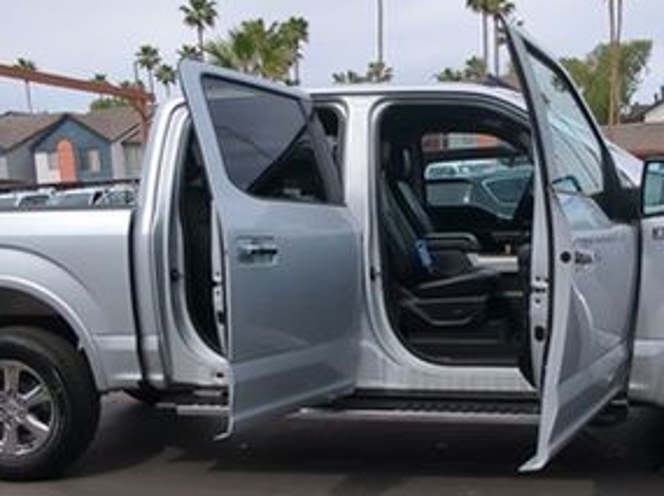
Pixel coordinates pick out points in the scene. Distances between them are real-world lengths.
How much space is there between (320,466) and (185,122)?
6.54 ft

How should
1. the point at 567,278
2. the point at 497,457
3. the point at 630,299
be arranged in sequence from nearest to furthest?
the point at 567,278, the point at 630,299, the point at 497,457

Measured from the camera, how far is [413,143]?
18.8 ft

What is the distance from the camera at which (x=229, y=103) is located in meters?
4.44

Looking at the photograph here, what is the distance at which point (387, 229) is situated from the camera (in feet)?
16.2

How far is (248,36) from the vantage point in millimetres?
30847

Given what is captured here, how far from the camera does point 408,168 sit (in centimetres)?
581

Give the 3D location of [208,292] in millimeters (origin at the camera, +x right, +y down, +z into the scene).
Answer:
(-644, 237, 4838)

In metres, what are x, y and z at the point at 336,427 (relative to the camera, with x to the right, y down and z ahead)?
(0.03, 1.15, 5.81)

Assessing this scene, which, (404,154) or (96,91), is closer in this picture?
(404,154)

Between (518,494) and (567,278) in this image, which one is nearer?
(567,278)

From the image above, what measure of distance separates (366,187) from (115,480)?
2129mm

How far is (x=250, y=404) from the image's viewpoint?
13.3 feet

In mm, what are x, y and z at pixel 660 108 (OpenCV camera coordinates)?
(26837, -11321, 75285)

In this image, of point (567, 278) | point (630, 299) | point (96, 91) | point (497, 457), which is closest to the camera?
point (567, 278)

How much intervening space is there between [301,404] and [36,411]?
1650 millimetres

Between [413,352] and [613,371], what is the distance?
1.00m

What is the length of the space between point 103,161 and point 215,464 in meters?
50.9

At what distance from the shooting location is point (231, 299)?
3.94 m

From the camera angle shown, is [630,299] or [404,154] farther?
[404,154]

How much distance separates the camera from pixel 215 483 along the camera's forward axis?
4.90 m

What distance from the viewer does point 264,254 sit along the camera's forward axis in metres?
4.07

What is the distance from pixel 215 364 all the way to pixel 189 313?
0.30 m
